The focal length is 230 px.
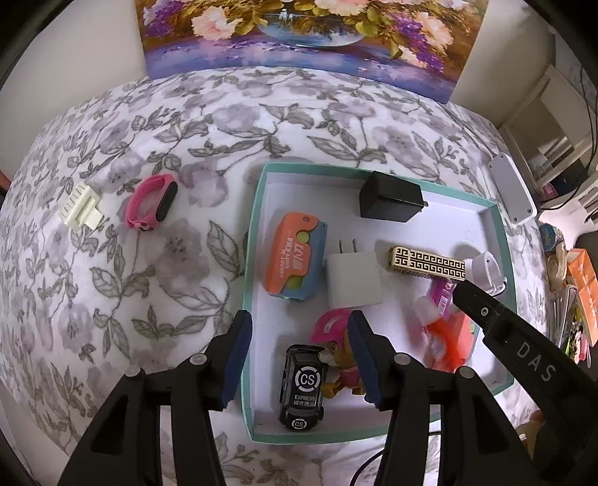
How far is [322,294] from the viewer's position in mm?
190

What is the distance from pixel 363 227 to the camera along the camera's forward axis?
21.1 centimetres

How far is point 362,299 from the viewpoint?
0.164m

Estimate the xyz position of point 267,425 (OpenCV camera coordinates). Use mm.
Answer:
(-25, 141, 154)

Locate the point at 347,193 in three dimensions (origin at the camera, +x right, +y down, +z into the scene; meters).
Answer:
(0.050, -0.064, 0.220)

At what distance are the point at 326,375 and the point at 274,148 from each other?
0.226 metres

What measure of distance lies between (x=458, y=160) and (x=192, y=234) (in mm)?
369

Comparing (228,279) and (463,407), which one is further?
(228,279)

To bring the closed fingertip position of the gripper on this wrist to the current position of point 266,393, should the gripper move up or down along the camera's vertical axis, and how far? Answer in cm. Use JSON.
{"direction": "down", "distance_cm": 7.7}

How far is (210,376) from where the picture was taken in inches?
2.65

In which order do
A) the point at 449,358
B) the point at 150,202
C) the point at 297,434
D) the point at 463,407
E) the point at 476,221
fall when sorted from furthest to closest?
the point at 476,221 > the point at 150,202 > the point at 449,358 > the point at 297,434 > the point at 463,407

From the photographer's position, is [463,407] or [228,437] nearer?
[463,407]

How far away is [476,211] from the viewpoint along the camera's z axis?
232 millimetres

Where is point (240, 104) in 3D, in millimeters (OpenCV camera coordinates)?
(-77, -207, 254)

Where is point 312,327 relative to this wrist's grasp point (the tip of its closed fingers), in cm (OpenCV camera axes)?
(1.2, 2.3, 5.1)

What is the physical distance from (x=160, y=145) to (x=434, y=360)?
391 mm

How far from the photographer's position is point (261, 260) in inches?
7.70

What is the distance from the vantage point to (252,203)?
0.212 metres

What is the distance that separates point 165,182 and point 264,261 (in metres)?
0.131

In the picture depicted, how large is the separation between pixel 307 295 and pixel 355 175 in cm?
12.1

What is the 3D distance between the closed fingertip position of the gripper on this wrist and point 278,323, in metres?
0.056

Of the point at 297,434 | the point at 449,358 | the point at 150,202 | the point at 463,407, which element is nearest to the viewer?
the point at 463,407

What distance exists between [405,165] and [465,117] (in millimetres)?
284

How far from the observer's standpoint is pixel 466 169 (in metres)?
0.260

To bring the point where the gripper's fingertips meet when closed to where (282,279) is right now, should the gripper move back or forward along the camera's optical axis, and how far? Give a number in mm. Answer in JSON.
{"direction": "forward", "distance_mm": 39}

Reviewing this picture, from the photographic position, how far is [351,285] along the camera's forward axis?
16.7 cm

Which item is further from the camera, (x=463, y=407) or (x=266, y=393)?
(x=266, y=393)
